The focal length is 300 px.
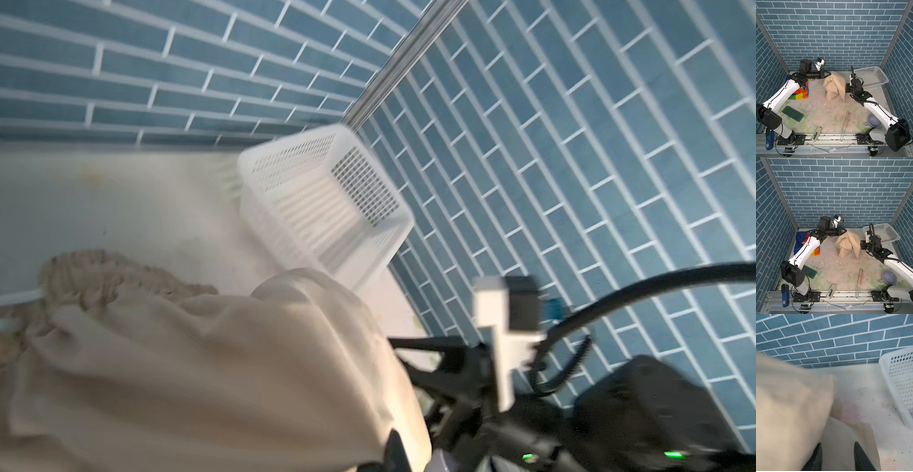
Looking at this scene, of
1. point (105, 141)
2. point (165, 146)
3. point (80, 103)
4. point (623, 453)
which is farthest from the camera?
point (165, 146)

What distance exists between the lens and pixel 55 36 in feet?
1.07

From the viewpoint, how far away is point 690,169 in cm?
48.9

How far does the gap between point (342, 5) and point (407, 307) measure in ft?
1.88

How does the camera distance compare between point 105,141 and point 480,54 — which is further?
point 480,54

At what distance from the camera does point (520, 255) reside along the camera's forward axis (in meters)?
0.66

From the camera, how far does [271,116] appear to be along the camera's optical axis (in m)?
0.64

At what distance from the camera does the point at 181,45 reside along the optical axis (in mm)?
410

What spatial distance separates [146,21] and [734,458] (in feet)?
1.99

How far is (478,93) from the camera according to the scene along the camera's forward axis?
0.63m

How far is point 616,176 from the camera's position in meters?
0.54

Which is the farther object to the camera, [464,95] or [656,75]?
[464,95]

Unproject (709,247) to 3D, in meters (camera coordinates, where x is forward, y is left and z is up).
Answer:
(0.495, -0.548, -0.018)

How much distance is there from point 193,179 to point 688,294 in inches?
33.88

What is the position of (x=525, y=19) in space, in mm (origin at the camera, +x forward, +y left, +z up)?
(566, -261, 354)

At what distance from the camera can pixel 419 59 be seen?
0.67m

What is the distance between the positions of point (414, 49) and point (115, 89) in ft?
1.70

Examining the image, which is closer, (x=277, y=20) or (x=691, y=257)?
(x=277, y=20)

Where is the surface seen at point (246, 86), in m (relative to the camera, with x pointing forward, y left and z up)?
(0.526, 0.218, 0.227)

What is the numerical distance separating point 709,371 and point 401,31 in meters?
0.84

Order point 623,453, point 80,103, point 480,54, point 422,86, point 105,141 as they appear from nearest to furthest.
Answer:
point 623,453 < point 80,103 < point 105,141 < point 480,54 < point 422,86

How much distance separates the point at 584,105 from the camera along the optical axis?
1.795 feet

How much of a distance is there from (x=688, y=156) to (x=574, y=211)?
0.17 meters
